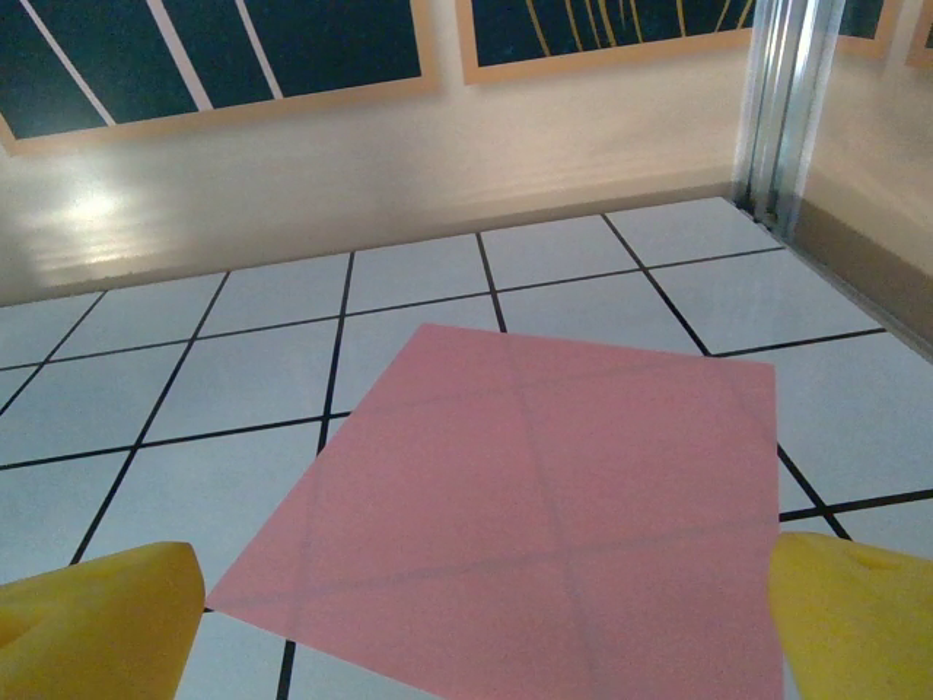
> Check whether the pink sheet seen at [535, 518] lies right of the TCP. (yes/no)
yes
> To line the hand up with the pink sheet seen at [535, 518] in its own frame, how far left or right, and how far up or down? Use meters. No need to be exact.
right by 0.03; down by 0.09
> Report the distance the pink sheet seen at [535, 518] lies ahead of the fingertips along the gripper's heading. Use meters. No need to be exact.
0.11
